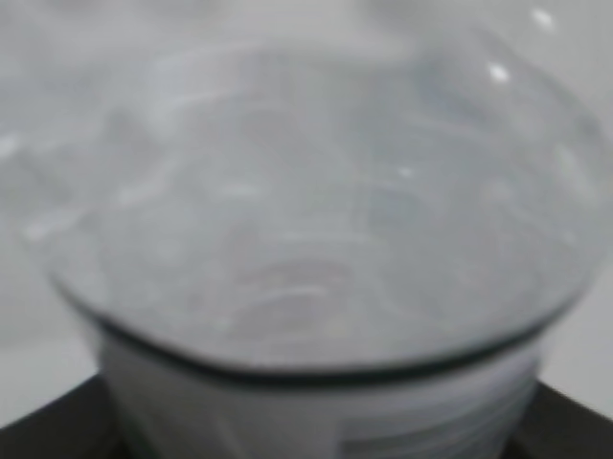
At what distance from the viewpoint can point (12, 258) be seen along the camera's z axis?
0.972 feet

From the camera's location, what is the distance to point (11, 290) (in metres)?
0.29

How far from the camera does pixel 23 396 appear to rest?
0.27 m

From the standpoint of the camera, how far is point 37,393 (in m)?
0.27
